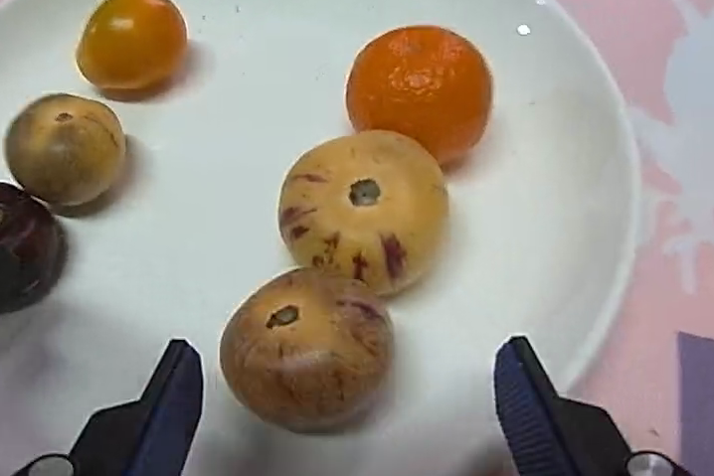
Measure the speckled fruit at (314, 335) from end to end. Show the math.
True span ≈ 3.7 cm
Edge pixels: (272, 424), (339, 284)
Span in pixels = √((339 − 272)² + (424 − 284)²) = 155 px
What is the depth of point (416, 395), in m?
0.154
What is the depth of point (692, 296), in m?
0.177
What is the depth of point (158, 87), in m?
0.228
